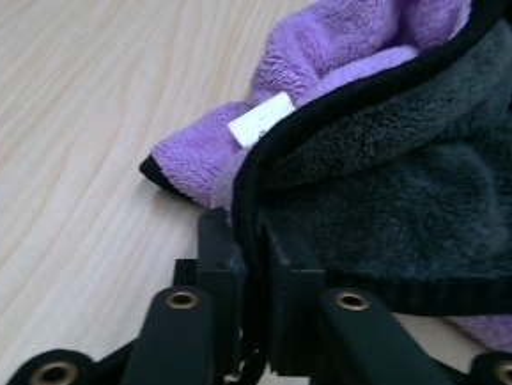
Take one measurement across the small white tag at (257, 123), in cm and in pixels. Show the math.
Physical span ≈ 2.7 cm
Edges: (233, 138), (291, 102)
Span in the image = √((291 - 233)² + (138 - 102)²) = 68 px
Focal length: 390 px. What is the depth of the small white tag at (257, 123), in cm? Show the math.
Depth = focal length × physical span / span in the image = 390 × 2.7 / 68 = 15.5 cm
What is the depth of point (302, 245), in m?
0.084
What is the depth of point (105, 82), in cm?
22.8
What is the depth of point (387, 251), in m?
0.112
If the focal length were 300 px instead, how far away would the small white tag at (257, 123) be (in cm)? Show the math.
Depth = focal length × physical span / span in the image = 300 × 2.7 / 68 = 11.9 cm
